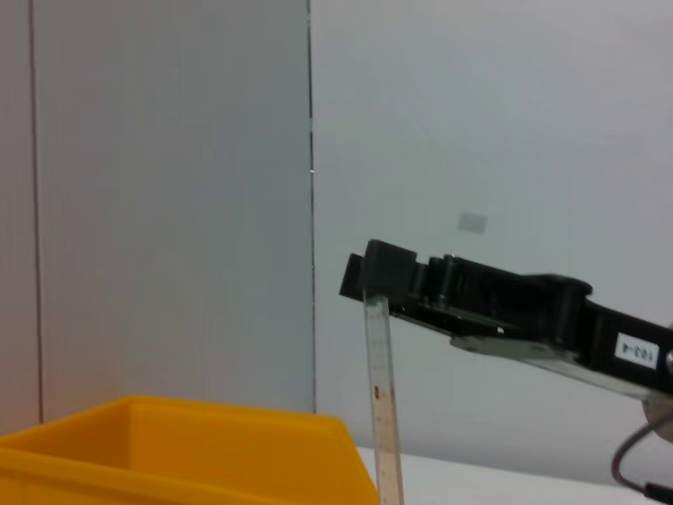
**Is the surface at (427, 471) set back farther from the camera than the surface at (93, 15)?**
Yep.

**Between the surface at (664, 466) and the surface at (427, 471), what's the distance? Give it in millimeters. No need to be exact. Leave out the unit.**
236

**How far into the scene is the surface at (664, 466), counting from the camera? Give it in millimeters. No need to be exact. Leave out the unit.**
652

